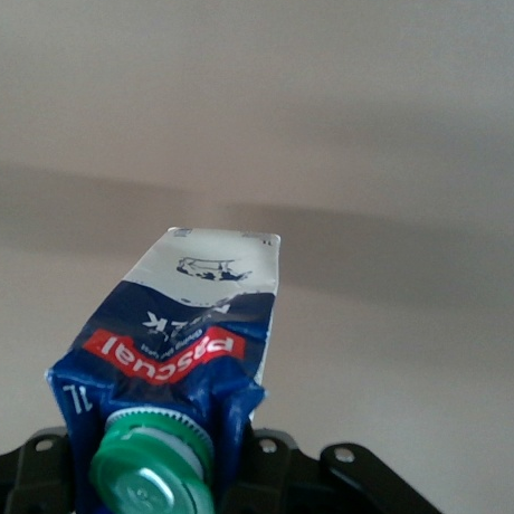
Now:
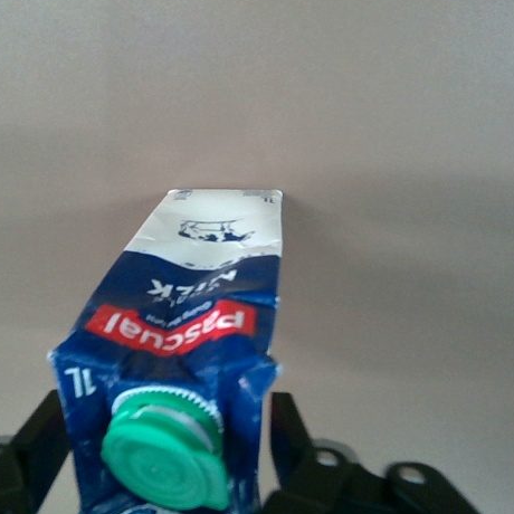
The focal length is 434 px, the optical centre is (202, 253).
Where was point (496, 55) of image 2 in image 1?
[438, 132]
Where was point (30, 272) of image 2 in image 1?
[106, 256]
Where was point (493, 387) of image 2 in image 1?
[421, 336]
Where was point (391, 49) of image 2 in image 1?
[373, 124]
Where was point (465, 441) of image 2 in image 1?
[401, 371]
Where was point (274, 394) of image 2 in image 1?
on the gripper
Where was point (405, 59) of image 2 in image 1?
[381, 130]
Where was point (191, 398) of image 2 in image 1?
moved
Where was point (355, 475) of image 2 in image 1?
on the gripper
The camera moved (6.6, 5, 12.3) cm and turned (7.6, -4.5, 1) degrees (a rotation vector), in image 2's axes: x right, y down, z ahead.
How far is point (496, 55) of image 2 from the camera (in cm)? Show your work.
Match in image 1: (438, 132)
Lens distortion: small
With the camera's turn undone = (438, 132) rotated by (-7.6, 4.5, -1) degrees = (475, 184)
Shift in y = 184 - 55 = 129 px
Pixels from centre = 184 - 253 = -69 px
Depth = (focal length · move down - pixels from centre · move ahead) / shift = (434 · 5 - (-69) · 12.3) / 129 = (2170 - (-848.7)) / 129 = 3018.7 / 129 = 23.4 cm
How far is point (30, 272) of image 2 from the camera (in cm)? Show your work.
Match in image 1: (106, 256)
Lens distortion: small
With the camera's turn undone = (106, 256) rotated by (-7.6, 4.5, -1) degrees = (141, 315)
Shift in x = 141 - 30 = 111 px
Pixels from centre = 141 - 202 = -61 px
Depth = (focal length · move right - pixels from centre · move ahead) / shift = (434 · 6.6 - (-61) · 12.3) / 111 = (2864.4 - (-750.3)) / 111 = 3614.7 / 111 = 32.6 cm
